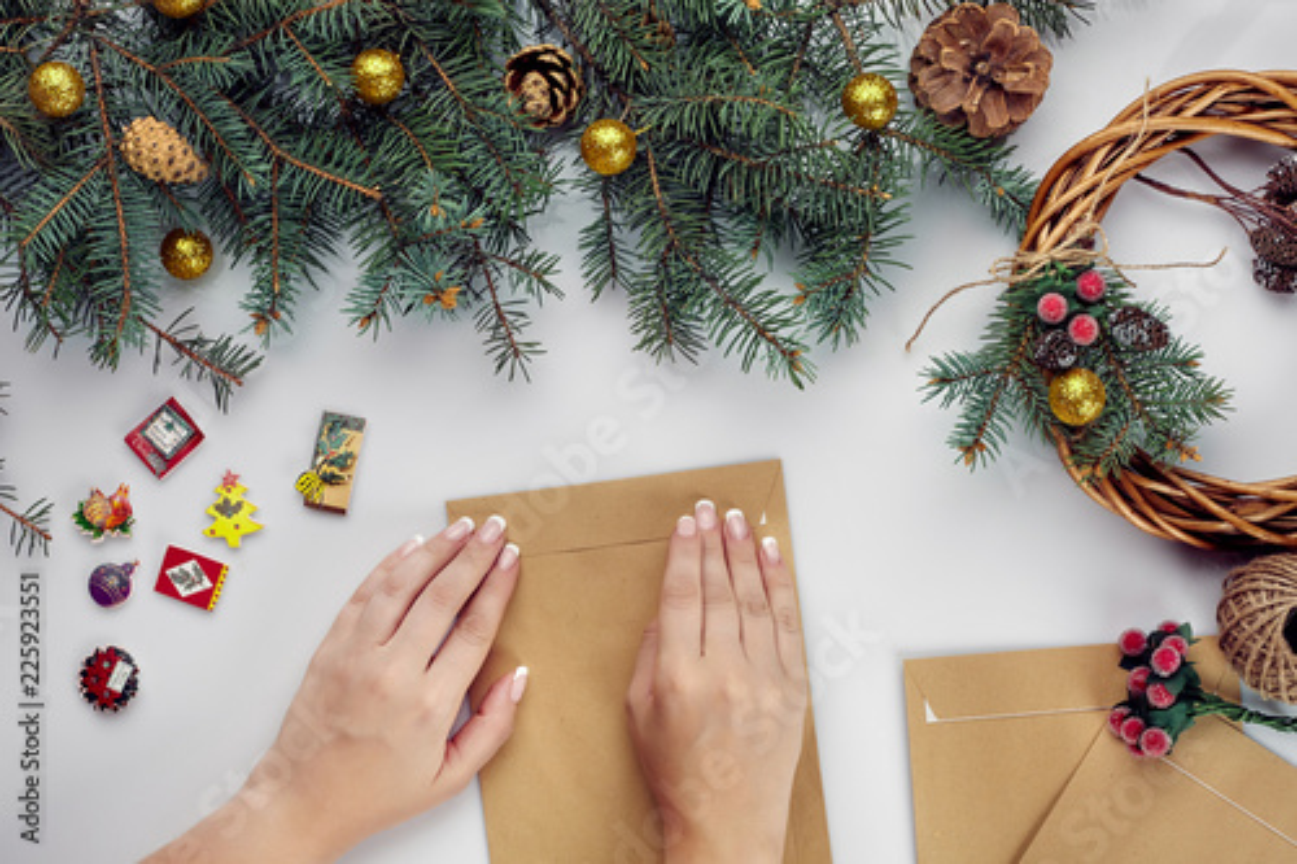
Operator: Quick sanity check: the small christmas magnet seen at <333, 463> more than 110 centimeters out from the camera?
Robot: No
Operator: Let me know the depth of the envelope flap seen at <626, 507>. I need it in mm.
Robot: It's about 653 millimeters away.
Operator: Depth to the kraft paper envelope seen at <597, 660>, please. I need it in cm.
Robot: Around 65.5 centimeters.
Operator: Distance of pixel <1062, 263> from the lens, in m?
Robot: It's 0.581 meters away.
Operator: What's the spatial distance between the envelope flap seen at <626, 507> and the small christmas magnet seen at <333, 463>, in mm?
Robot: Around 144 millimeters.
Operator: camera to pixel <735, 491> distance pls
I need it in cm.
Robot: 65.2 centimeters from the camera.
